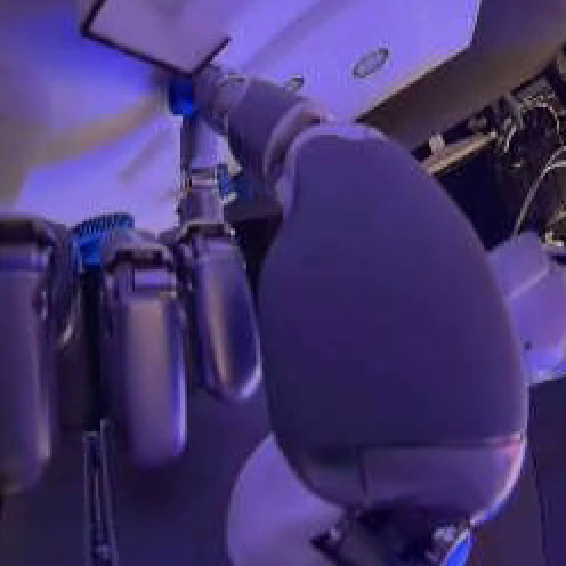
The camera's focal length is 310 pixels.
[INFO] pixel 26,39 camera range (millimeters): 54
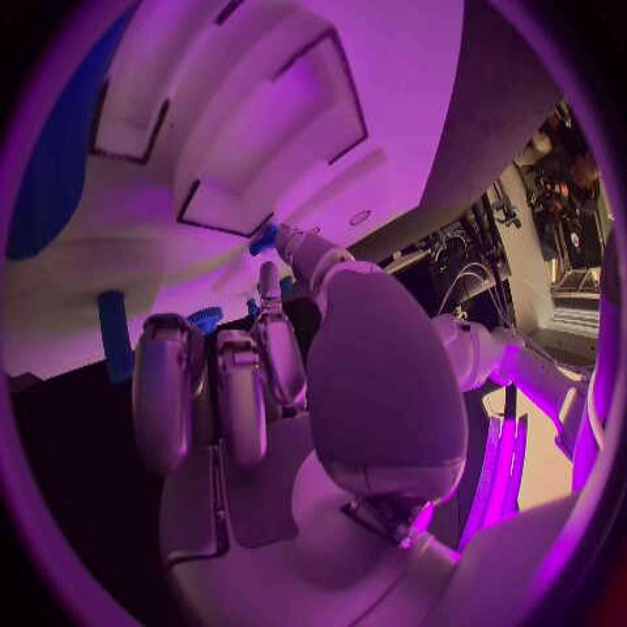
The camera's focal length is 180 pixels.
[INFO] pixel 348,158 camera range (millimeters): 87
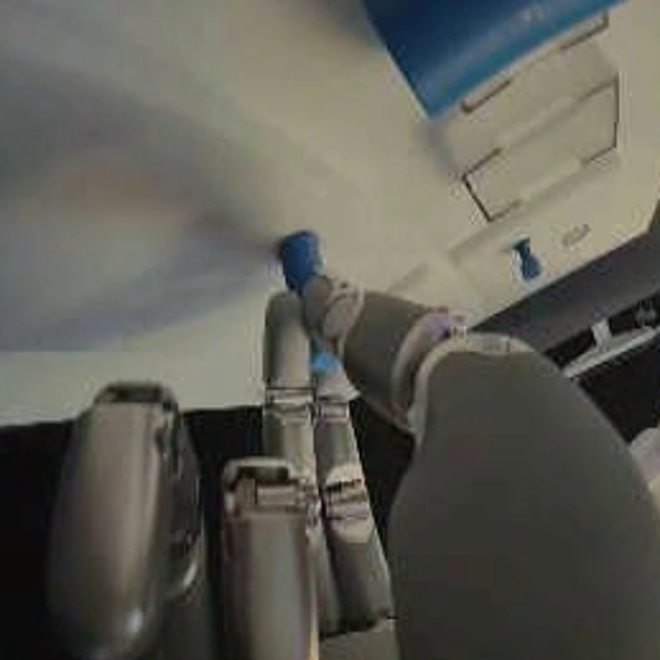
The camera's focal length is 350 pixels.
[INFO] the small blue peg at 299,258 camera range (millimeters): 137
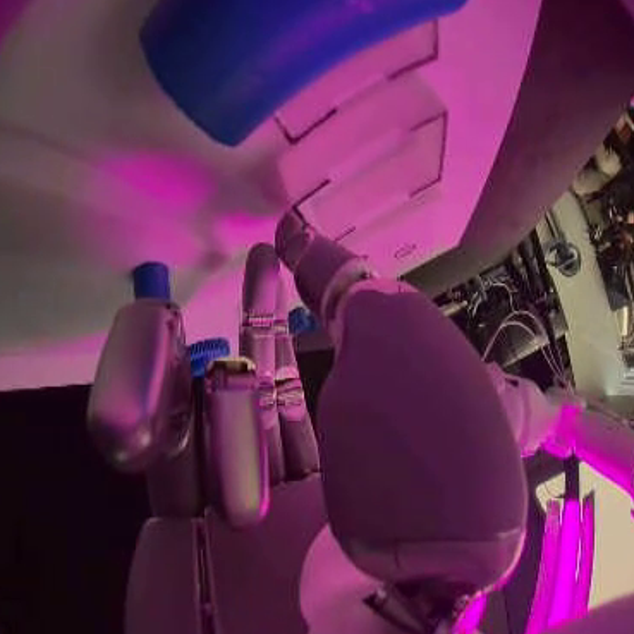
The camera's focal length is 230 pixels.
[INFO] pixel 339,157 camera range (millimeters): 82
